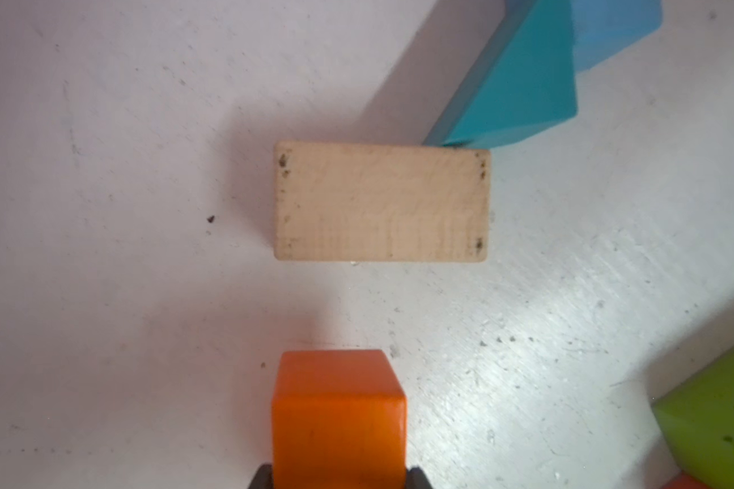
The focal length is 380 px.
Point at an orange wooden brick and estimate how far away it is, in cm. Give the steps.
Location: (338, 400)
Opposite edges: (274, 484), (403, 484)
Apparent span = 403 - 274 = 129 px
Real span: about 2.9 cm
Depth = focal length * real span / apparent span = 380 * 2.9 / 129 = 8.5 cm
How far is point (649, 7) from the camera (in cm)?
10.3
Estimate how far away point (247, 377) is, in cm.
13.0
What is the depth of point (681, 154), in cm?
13.5
